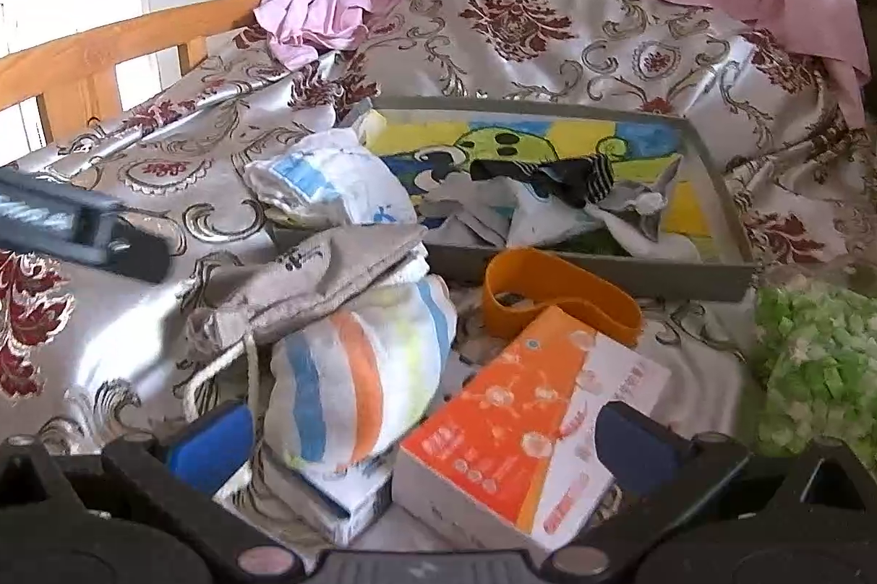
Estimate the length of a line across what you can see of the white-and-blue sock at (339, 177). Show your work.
Physical size ≈ 12.0 cm
Endpoints: (246, 183), (394, 175)
Size in the image = sqrt((394 - 246)^2 + (183 - 175)^2) = 148 px
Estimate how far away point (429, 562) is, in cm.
5.7
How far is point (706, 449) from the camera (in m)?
0.082
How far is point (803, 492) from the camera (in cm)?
6.2
